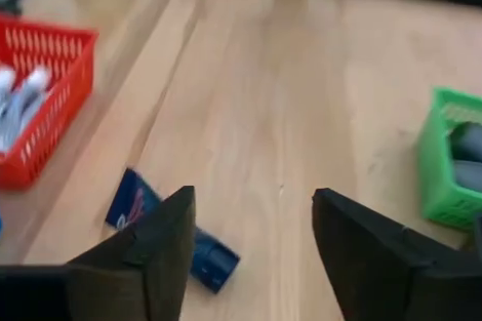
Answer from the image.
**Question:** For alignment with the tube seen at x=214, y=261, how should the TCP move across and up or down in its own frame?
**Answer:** left by 1.3 cm, down by 8.5 cm

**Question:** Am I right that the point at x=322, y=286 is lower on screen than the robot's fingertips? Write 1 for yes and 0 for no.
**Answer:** 1

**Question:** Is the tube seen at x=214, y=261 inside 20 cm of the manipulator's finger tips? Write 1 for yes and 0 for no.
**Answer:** 1

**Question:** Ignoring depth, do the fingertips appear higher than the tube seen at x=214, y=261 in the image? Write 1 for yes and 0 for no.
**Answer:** 1

